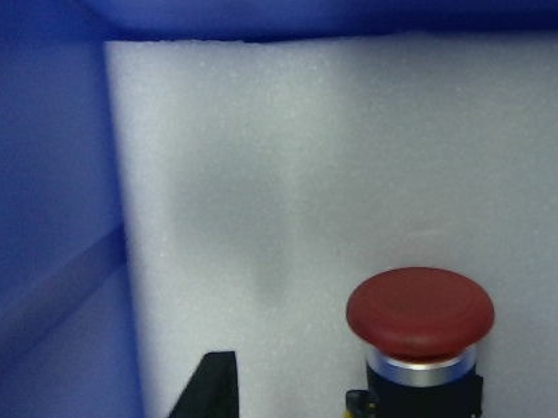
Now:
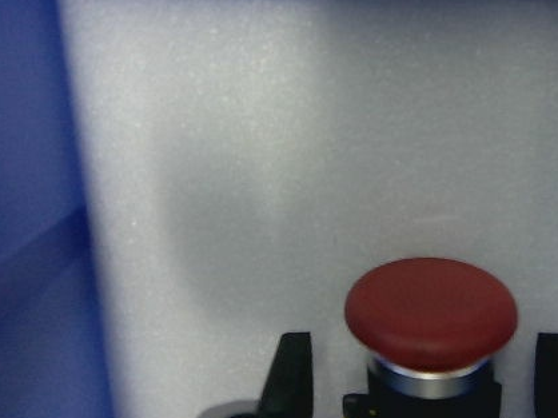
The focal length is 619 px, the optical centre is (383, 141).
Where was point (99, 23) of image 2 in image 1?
[139, 69]
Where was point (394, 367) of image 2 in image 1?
[388, 360]
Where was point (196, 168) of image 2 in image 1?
[219, 191]
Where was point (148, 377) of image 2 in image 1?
[175, 376]
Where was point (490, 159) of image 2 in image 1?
[471, 181]
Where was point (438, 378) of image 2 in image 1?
[425, 368]
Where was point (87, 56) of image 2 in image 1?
[128, 97]
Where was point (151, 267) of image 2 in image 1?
[179, 278]
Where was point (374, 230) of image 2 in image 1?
[372, 243]
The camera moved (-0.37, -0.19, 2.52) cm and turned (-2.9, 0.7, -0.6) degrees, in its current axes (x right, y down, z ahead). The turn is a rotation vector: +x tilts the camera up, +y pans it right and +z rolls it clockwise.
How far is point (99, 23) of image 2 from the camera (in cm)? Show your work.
Same point in image 1: (139, 69)
Lens distortion: small
Corrected for the turn = (139, 69) rotated by (2.9, -0.7, 0.6) degrees = (129, 34)
Shift in x = 129 − 99 = 30 px
Pixels from centre = 129 − 383 = -254 px
Depth = (focal length × move right − pixels from centre × move ahead) ÷ shift = (619 × (-0.37) − (-254) × 2.52) ÷ 30 = (-229.03 − (-640.08)) ÷ 30 = 411.05 ÷ 30 = 13.7 cm
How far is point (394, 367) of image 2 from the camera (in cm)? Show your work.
Same point in image 1: (388, 360)
Lens distortion: small
Corrected for the turn = (388, 360) rotated by (2.9, -0.7, 0.6) degrees = (378, 325)
Shift in y = 325 − 367 = -42 px
Pixels from centre = 325 − 141 = 184 px
Depth = (focal length × move down − pixels from centre × move ahead) ÷ shift = (619 × (-0.19) − 184 × 2.52) ÷ (-42) = (-117.61 − 463.68) ÷ (-42) = -581.29 ÷ (-42) = 13.8 cm
